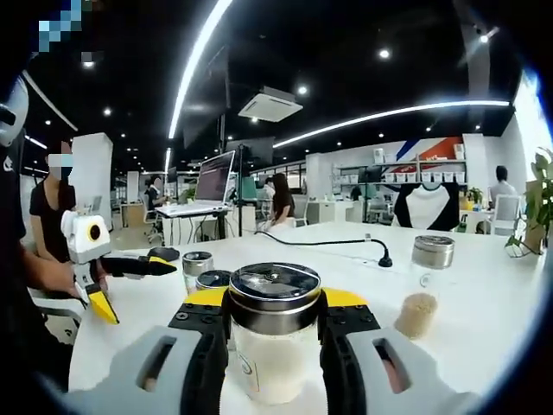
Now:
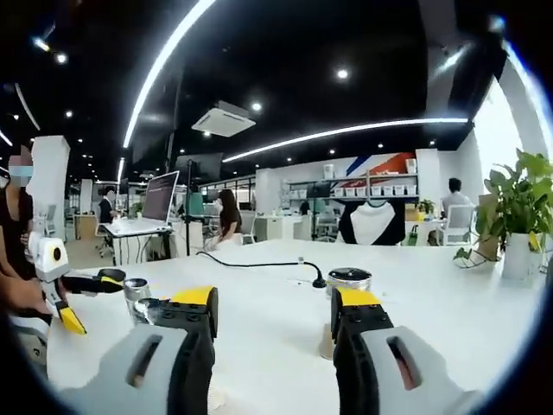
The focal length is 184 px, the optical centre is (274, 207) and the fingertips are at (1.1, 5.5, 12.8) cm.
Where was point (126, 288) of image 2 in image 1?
[185, 262]
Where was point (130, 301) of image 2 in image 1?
[189, 276]
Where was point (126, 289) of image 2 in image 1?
[185, 263]
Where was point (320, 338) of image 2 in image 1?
[395, 316]
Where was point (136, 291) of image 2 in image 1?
[197, 265]
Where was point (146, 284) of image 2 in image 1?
[210, 256]
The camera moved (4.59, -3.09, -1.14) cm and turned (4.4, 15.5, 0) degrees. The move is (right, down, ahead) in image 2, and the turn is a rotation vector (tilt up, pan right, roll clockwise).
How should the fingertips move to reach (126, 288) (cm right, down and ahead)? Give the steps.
In image 1: (185, 262)
Lens distortion: too large to triangulate
Estimated depth: about 18.1 cm
Right of the camera: about -21.4 cm
Down from the camera: about 11.7 cm
Offset = (right, down, depth) - fingertips = (-21.4, 11.7, 18.1) - (1.1, 5.5, 12.8) = (-22.5, 6.2, 5.3) cm
Would the fingertips close on that exact spot? no
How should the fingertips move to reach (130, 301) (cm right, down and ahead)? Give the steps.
In image 1: (189, 276)
Lens distortion: too large to triangulate
Estimated depth: about 17.5 cm
Right of the camera: about -20.7 cm
Down from the camera: about 13.4 cm
Offset = (right, down, depth) - fingertips = (-20.7, 13.4, 17.5) - (1.1, 5.5, 12.8) = (-21.8, 7.9, 4.7) cm
Would the fingertips close on that exact spot? no
